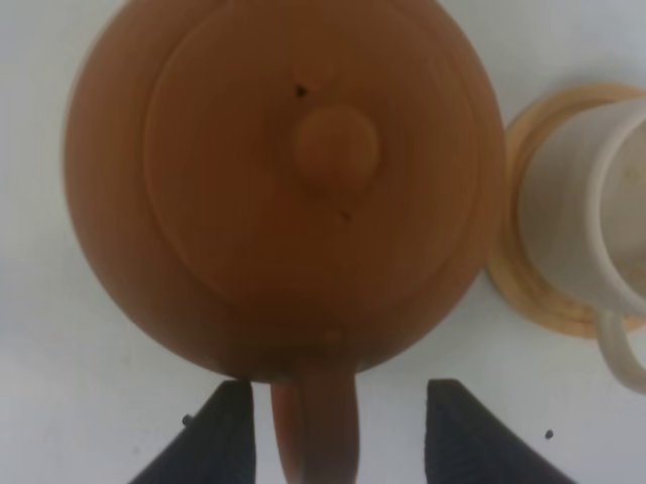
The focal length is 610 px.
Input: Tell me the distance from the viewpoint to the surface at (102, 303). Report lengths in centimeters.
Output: 16.1 centimeters or so.
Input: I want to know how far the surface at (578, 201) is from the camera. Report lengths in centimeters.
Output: It's about 13.8 centimeters away.
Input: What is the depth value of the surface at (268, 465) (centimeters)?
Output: Roughly 17.0 centimeters.
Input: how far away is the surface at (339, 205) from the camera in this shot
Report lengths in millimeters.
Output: About 97 millimeters.
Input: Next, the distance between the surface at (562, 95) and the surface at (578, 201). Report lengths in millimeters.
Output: I'd say 45 millimeters.
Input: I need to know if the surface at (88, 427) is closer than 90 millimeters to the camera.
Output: no
